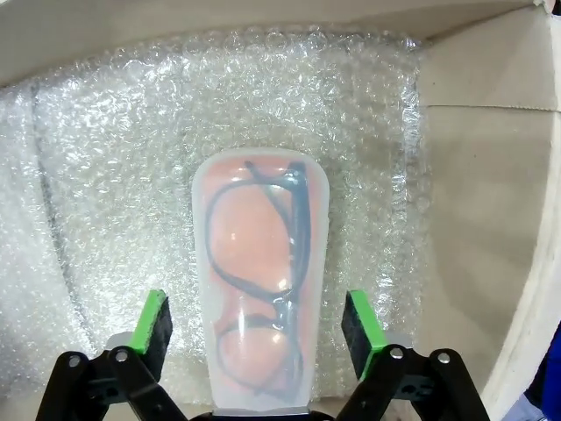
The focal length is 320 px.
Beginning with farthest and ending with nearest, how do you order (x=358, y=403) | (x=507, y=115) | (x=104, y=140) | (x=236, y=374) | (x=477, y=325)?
(x=236, y=374) > (x=104, y=140) > (x=477, y=325) > (x=507, y=115) > (x=358, y=403)

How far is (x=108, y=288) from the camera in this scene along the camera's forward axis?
0.572 ft

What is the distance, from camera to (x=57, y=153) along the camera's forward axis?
14.6 centimetres

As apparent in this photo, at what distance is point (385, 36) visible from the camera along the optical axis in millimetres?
135

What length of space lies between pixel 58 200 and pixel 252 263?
0.12m

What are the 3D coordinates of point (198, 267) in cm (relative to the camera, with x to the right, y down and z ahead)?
(-4.1, 2.5, 15.3)

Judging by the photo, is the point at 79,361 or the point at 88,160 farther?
the point at 88,160

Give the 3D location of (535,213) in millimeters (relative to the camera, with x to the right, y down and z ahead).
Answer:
(92, -1, 89)

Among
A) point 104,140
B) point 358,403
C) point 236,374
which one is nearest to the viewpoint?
point 358,403

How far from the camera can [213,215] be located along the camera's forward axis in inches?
5.64

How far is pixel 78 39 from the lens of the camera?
10.1cm

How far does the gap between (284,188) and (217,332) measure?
0.285 feet

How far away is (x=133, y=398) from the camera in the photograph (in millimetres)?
71

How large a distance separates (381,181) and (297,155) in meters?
0.05

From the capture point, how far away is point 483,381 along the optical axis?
0.353ft

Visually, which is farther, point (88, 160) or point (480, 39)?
point (88, 160)

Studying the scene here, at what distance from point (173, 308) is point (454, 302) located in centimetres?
15.6

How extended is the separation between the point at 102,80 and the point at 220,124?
0.224 ft

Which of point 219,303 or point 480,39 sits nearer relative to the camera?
point 480,39

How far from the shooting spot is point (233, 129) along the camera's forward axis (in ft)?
0.49

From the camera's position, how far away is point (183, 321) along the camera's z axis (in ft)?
0.60

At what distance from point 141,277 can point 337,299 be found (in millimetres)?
116

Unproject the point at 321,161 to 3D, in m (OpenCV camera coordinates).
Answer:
(0.020, -0.027, 0.156)
